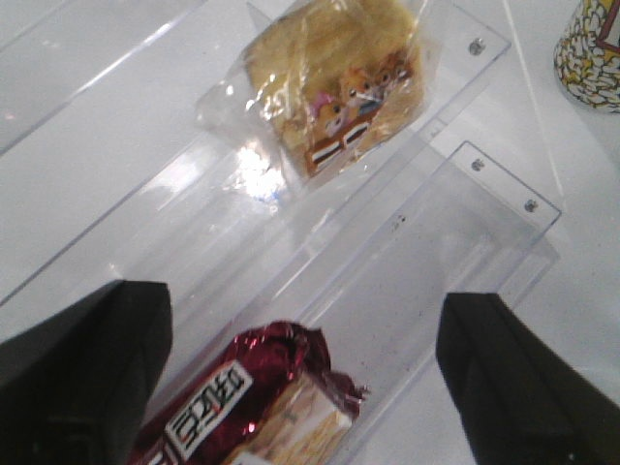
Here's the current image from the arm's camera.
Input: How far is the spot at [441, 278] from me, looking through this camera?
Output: It's about 33.3 centimetres away.
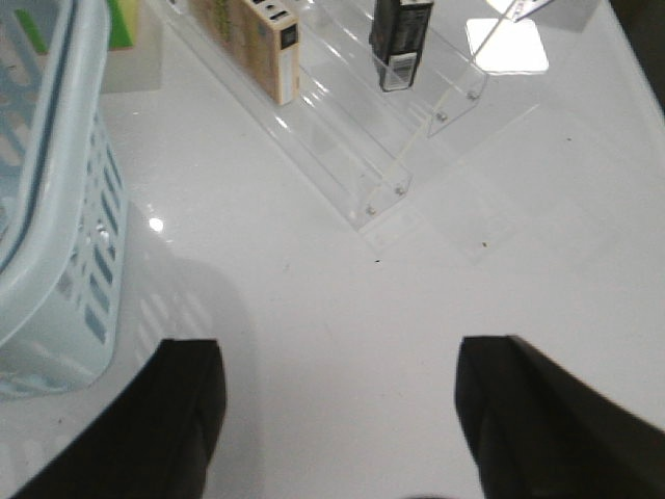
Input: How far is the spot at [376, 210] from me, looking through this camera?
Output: It's about 42.1 centimetres away.
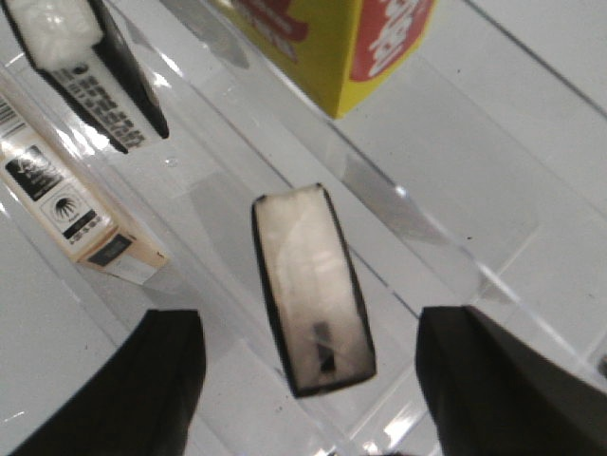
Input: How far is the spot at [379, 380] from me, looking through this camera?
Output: It's about 26.8 centimetres away.
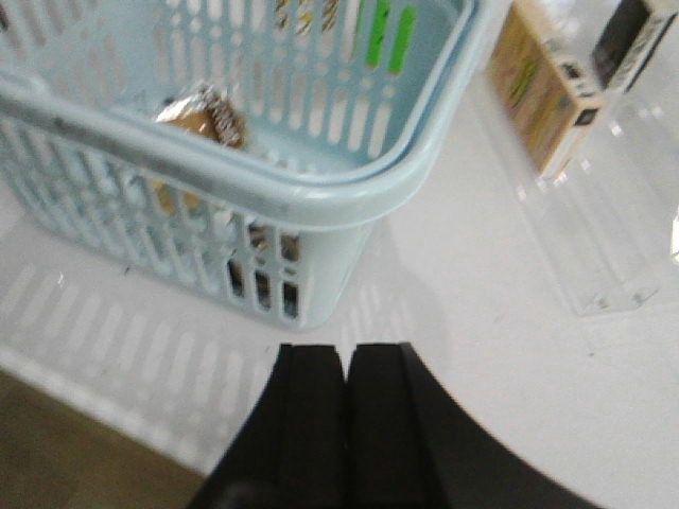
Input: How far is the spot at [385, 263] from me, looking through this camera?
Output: It's about 42.9 centimetres away.
